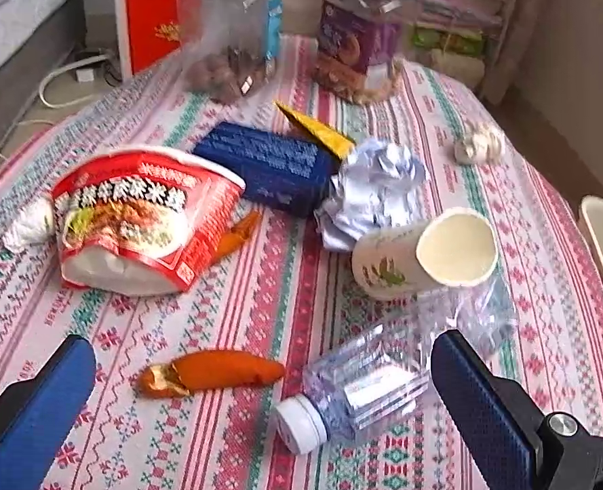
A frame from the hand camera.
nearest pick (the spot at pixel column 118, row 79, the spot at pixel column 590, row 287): The spot at pixel column 590, row 287
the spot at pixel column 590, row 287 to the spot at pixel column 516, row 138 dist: 79 cm
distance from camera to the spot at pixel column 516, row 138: 99 cm
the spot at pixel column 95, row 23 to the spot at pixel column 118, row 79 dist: 33 cm
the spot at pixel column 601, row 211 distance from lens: 43 cm
